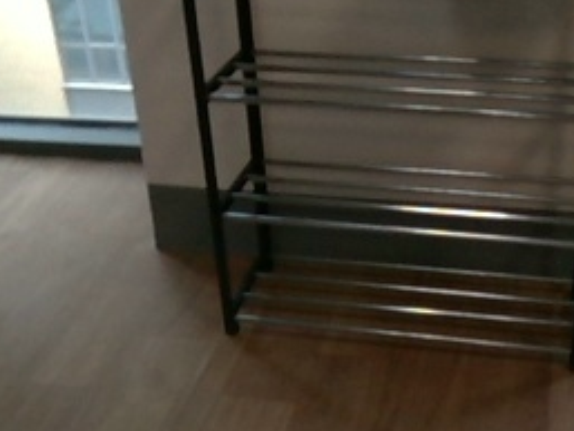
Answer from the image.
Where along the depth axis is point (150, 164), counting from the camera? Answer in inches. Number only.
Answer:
53.8
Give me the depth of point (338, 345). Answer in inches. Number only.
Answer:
46.1
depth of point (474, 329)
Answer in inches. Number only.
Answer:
46.7
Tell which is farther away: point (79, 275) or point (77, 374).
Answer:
point (79, 275)
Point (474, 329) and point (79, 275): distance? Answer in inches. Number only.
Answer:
23.4
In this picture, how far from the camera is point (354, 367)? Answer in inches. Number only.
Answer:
44.2
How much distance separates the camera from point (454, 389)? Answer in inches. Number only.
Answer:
42.3
